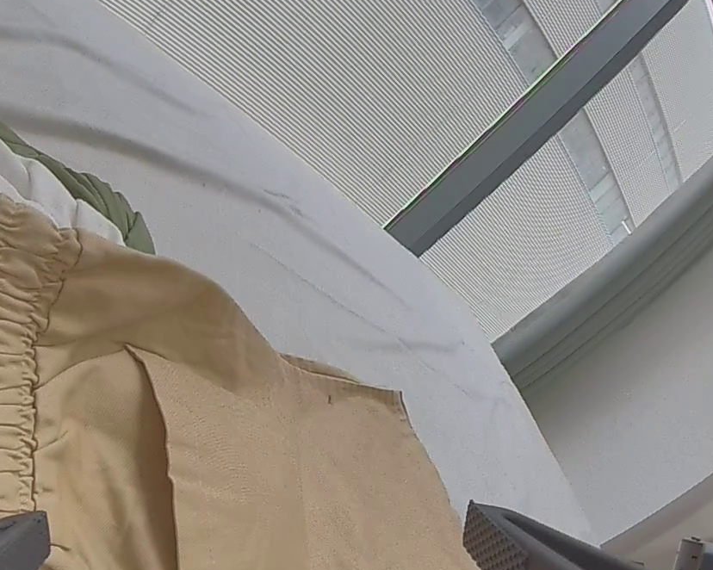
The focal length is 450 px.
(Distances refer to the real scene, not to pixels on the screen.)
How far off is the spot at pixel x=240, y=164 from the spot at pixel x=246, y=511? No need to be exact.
Approx. 59 cm.
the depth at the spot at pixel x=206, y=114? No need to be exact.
Approx. 73 cm.
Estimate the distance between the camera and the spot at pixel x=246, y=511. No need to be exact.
Approx. 17 cm.
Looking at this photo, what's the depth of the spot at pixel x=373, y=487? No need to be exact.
Approx. 35 cm.
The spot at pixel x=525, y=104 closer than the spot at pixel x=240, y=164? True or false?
False.
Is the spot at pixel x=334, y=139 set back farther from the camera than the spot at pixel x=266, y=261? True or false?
True.
